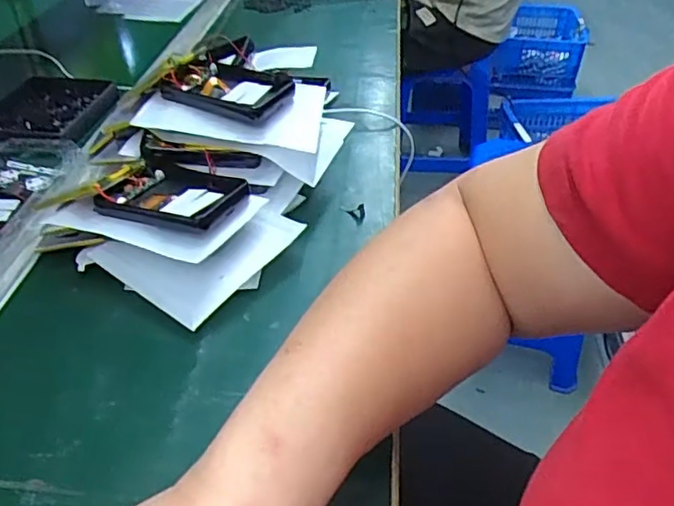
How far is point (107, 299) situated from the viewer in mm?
456

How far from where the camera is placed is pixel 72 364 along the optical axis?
41.2 centimetres

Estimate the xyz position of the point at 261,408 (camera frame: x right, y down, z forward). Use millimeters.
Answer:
(-32, 65, 248)

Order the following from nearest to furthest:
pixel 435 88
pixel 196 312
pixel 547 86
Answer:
1. pixel 196 312
2. pixel 435 88
3. pixel 547 86

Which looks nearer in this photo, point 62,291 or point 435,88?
point 62,291

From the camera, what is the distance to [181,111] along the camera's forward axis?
1.741 ft

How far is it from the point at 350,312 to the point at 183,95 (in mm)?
334

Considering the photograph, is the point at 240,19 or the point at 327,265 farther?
the point at 240,19

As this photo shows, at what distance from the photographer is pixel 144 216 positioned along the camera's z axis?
451 mm

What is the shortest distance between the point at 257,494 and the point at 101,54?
146.8 centimetres

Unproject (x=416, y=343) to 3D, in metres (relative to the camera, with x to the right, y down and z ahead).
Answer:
(0.037, 0.042, 0.276)

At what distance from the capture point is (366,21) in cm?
99.4

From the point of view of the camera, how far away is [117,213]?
1.508 feet

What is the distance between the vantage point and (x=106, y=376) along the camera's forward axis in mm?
403

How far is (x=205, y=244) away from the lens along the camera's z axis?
428mm

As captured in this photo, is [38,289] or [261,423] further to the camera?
[38,289]

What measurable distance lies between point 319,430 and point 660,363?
12.7 centimetres

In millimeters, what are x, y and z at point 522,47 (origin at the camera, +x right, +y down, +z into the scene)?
(646, -715, 2076)

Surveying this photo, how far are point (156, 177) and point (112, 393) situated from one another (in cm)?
19.6

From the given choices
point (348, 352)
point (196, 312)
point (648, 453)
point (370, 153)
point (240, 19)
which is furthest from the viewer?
point (240, 19)

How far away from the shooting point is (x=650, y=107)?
233 millimetres

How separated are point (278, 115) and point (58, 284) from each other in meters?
0.237

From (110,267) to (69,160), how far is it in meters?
0.203
